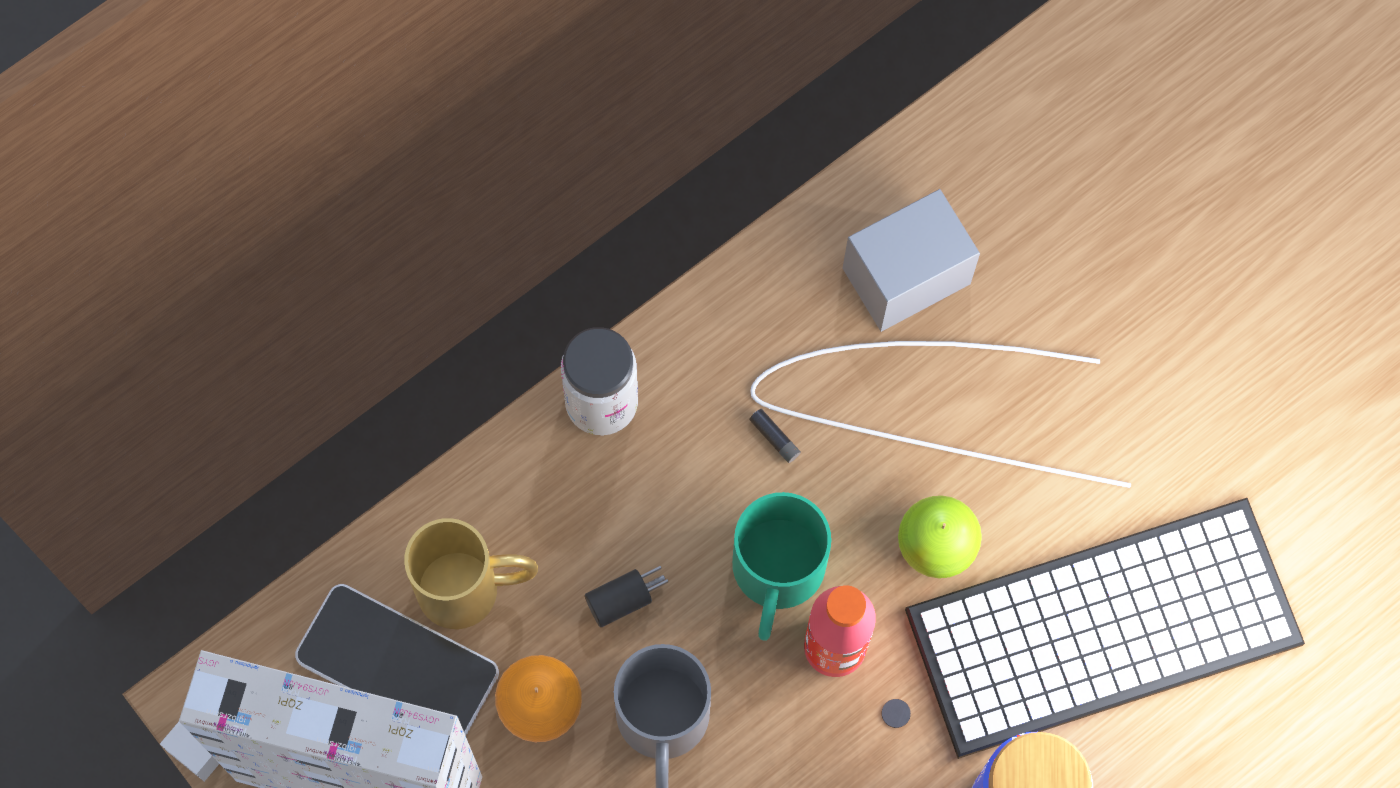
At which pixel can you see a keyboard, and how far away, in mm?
(1103,627), 2302 mm

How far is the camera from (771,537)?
233.4 centimetres

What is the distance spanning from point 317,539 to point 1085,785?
4.532 feet

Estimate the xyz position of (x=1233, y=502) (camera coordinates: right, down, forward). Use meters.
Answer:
(0.443, 0.090, 2.337)

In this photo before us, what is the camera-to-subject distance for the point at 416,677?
7.525 ft

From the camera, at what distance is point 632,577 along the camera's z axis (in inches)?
90.37

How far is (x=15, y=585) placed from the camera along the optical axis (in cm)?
328.0

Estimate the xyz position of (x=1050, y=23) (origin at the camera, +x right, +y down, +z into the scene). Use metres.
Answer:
(0.308, -0.326, 2.474)

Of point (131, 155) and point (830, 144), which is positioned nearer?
point (131, 155)

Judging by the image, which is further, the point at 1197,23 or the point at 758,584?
the point at 1197,23

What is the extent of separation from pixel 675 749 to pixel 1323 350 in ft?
2.14

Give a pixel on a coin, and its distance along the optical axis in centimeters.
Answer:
[896, 713], 229.5 centimeters

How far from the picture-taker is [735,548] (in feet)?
7.38

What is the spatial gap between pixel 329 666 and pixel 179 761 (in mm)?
142

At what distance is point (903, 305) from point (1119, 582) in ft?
0.95

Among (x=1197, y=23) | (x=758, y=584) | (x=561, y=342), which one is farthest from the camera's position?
(x=561, y=342)

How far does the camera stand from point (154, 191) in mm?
2450

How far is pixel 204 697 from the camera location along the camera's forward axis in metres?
2.01

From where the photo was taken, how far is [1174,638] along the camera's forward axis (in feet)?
7.54
